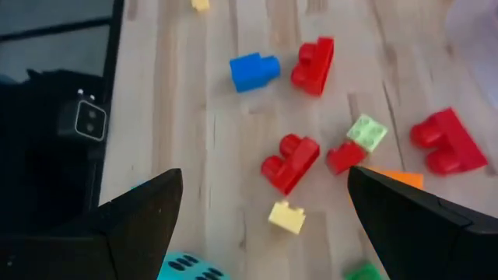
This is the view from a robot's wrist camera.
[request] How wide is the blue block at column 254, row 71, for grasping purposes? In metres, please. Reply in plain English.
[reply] In reality, the blue block at column 254, row 71 is 0.042 m wide.
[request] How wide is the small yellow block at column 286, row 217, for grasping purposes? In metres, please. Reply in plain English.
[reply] In reality, the small yellow block at column 286, row 217 is 0.022 m wide.
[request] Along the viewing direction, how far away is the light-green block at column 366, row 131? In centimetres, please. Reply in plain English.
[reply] The range from the camera to the light-green block at column 366, row 131 is 27.0 cm.
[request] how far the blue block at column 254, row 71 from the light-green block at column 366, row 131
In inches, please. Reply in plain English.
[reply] The straight-line distance between the blue block at column 254, row 71 and the light-green block at column 366, row 131 is 5.7 in.
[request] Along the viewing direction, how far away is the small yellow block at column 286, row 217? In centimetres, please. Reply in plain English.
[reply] The small yellow block at column 286, row 217 lies at roughly 24.9 cm from the camera.
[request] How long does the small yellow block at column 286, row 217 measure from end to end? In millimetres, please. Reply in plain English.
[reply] The longest measurement of the small yellow block at column 286, row 217 is around 33 mm.
